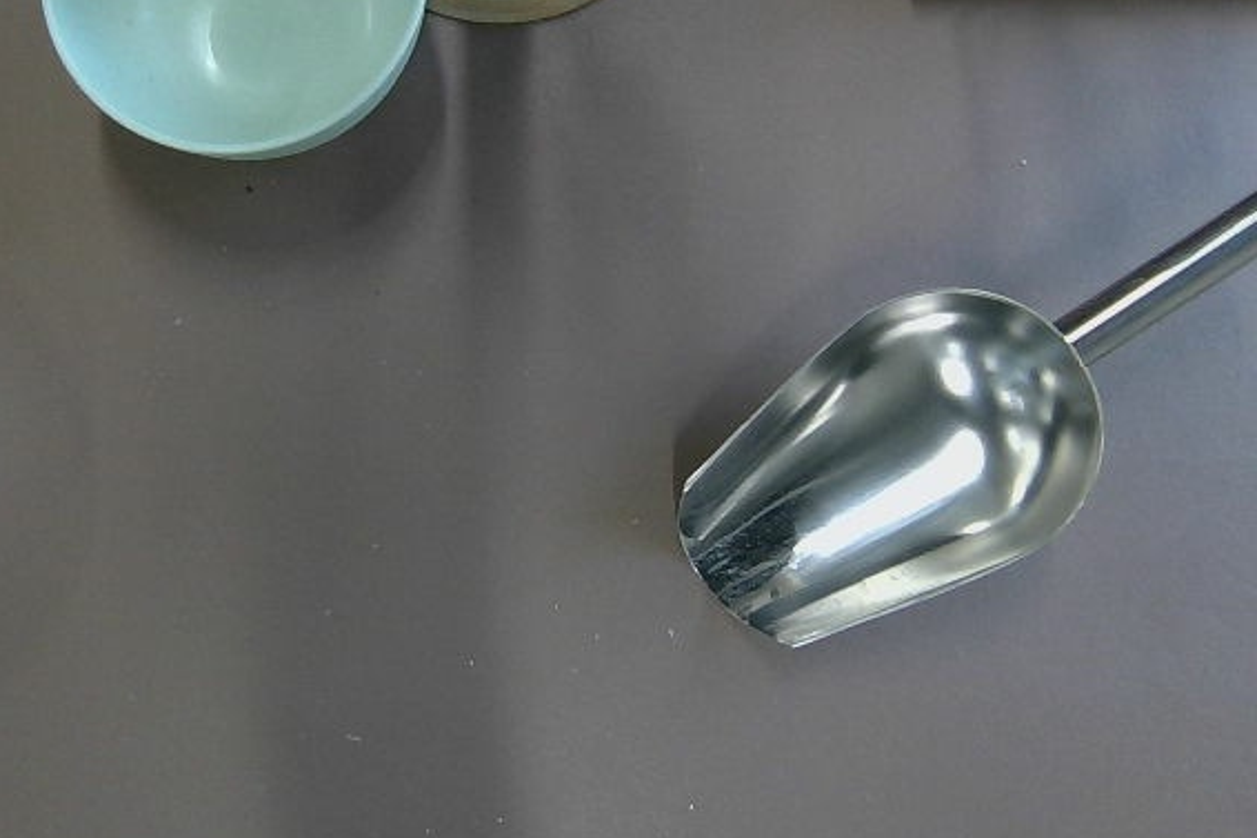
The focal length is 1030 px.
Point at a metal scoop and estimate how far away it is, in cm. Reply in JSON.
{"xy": [902, 467], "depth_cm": 35.7}
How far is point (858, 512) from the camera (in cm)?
35.9
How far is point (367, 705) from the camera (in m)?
0.38
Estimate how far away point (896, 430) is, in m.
0.36
